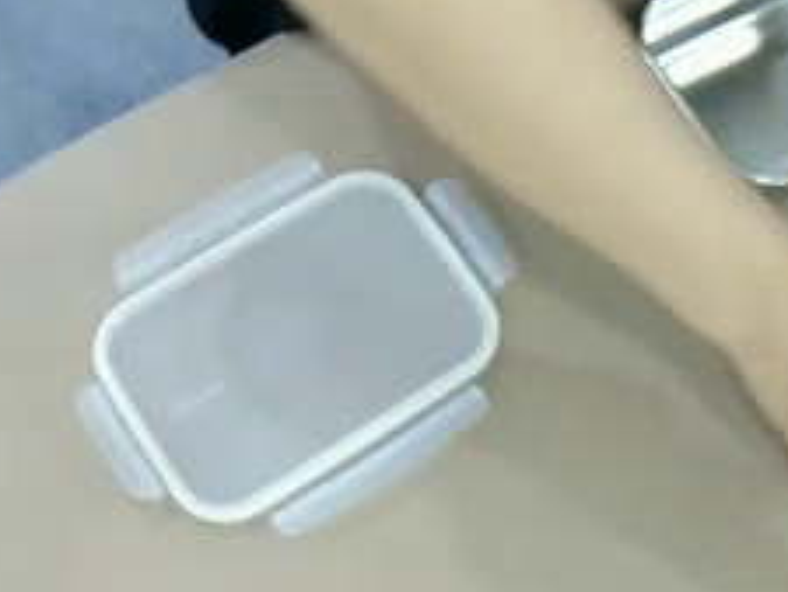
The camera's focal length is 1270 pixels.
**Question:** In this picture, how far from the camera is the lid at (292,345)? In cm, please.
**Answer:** 62.1 cm

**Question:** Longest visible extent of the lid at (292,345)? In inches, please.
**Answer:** 7.4 in

